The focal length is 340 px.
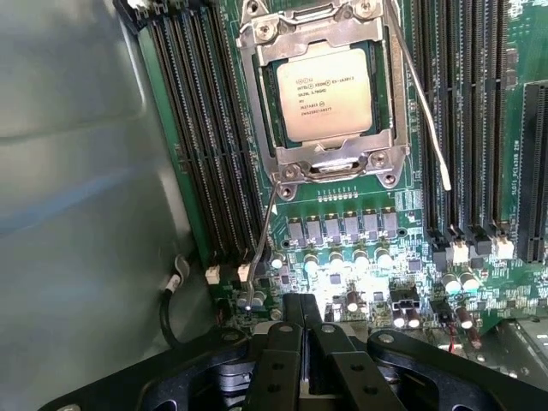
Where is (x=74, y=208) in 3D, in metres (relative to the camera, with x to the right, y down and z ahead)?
(-0.076, 0.000, 0.128)

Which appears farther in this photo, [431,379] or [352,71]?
[352,71]

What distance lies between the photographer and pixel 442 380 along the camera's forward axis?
0.083 m

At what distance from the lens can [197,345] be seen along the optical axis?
95 millimetres

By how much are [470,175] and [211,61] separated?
14.3cm

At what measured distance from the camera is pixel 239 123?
179 mm

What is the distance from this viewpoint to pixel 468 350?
0.198 metres

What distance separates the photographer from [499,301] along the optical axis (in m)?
0.194

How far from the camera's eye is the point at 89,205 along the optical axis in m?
0.136

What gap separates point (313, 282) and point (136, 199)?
4.48 inches

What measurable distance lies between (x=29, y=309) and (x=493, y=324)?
234 mm

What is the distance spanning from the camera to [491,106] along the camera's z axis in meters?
0.156

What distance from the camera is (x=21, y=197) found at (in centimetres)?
10.7

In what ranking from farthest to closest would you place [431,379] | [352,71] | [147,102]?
1. [147,102]
2. [352,71]
3. [431,379]

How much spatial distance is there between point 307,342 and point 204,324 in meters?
0.120

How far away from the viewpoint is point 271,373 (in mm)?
79

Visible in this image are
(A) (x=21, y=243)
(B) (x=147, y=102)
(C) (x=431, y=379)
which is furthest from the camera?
(B) (x=147, y=102)

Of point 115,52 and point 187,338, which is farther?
point 187,338

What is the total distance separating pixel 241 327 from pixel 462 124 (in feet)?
0.597

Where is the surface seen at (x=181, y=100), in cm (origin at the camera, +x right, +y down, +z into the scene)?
(-4.9, -5.9, 18.1)

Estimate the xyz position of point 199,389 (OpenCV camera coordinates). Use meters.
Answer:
(-0.020, 0.049, 0.090)

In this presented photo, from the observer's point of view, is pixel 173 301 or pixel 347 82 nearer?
pixel 347 82

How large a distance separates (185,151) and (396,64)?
11.7 cm
